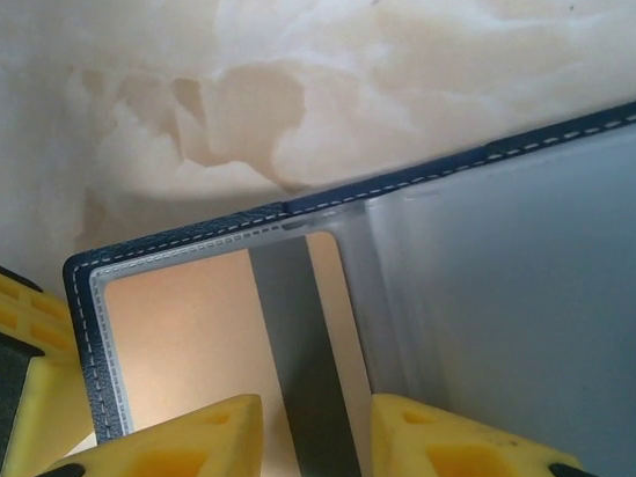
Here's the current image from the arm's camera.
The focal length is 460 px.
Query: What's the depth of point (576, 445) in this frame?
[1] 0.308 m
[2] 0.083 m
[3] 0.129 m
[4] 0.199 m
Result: 2
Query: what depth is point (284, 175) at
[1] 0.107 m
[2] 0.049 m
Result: 1
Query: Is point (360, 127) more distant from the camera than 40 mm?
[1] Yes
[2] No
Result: 1
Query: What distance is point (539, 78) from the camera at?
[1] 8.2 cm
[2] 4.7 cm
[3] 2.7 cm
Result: 1
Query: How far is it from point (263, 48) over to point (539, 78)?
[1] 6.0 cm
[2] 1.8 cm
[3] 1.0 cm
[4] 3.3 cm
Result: 1
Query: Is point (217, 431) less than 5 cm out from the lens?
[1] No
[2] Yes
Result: 1
